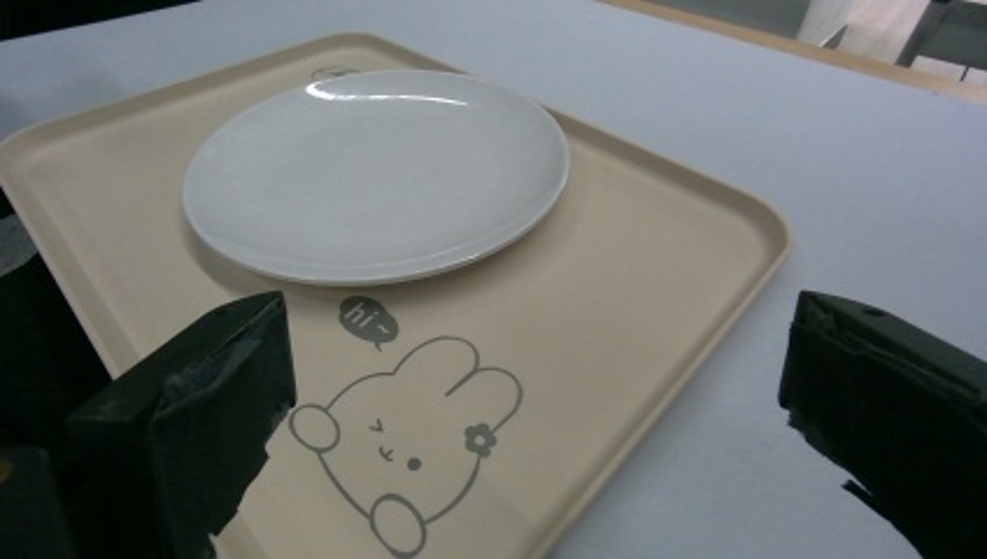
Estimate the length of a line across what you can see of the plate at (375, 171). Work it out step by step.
Real size ≈ 19.8 cm
Opposite edges: (184, 191), (570, 163)
Size in the image = √((570 − 184)² + (191 − 163)²) = 387 px
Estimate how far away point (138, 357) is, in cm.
20.0
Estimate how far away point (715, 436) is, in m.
0.18
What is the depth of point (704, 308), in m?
0.22
